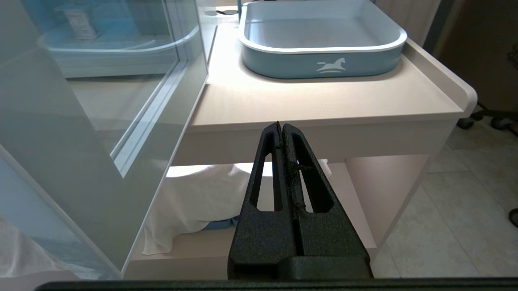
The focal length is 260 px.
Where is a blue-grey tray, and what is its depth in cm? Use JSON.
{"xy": [323, 60], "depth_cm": 49.3}
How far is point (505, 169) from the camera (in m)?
1.471
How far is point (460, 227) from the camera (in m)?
1.241
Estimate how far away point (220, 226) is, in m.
0.808
